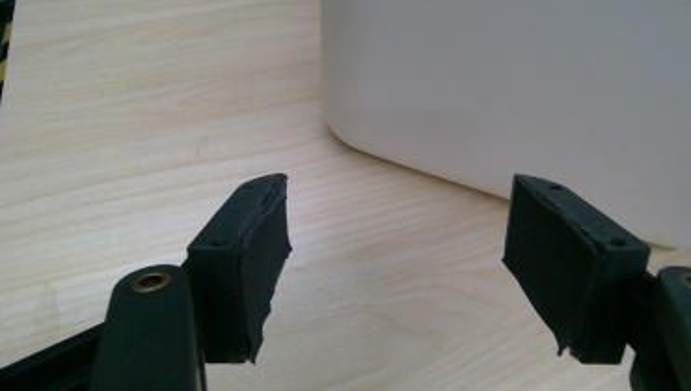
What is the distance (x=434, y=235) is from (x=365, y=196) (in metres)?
0.045

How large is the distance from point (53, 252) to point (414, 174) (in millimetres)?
197

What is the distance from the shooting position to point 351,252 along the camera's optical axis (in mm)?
218

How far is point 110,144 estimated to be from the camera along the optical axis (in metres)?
0.246

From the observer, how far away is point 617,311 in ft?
0.229

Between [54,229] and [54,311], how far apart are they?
1.76 inches

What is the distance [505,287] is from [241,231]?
177 millimetres

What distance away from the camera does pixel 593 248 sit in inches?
2.78

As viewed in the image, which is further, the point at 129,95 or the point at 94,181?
the point at 129,95

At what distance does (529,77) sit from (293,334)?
0.494 ft

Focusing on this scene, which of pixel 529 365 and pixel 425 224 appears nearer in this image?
pixel 529 365

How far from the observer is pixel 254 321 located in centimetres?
7.8

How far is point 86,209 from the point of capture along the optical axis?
22.3 centimetres

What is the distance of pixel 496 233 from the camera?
229 millimetres

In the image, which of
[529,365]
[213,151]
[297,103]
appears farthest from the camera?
[297,103]

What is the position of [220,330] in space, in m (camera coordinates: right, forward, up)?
(-0.022, 0.075, -0.024)

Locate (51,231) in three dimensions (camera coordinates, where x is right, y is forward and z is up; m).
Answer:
(-0.152, 0.215, -0.019)

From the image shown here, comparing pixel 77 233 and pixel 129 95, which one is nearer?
pixel 77 233

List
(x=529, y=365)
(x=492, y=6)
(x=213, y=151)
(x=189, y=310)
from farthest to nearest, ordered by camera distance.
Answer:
(x=213, y=151)
(x=529, y=365)
(x=492, y=6)
(x=189, y=310)

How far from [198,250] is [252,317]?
0.055 ft

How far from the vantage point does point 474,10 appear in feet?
0.383

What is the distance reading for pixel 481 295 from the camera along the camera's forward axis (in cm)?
20.9

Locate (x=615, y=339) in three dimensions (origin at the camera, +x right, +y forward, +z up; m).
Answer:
(0.049, 0.071, -0.026)
